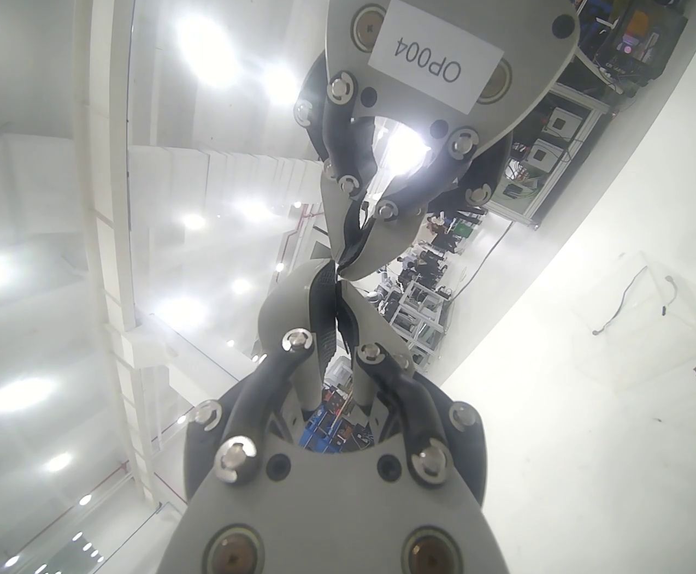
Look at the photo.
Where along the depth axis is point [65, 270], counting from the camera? about 9.9 ft
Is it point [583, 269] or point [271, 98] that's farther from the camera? point [271, 98]
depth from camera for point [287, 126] about 14.4 ft
